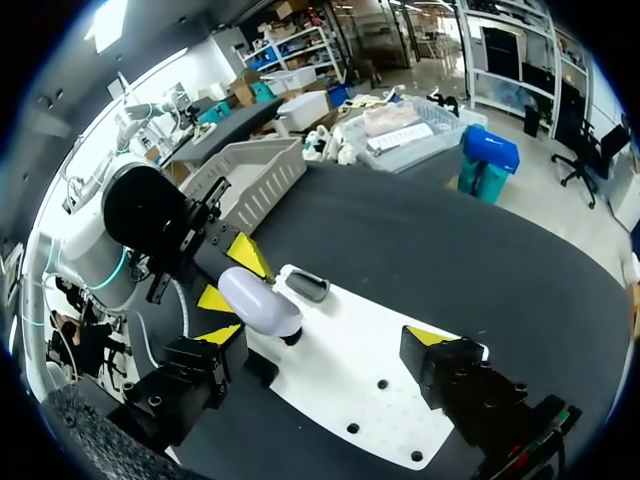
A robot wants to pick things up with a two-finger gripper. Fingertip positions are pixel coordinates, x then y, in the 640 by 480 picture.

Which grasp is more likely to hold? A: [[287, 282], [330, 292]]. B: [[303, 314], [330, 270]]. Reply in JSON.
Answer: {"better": "B", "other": "finger_hits_object"}

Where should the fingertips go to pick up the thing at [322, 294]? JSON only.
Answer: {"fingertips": [[302, 307], [323, 273]]}

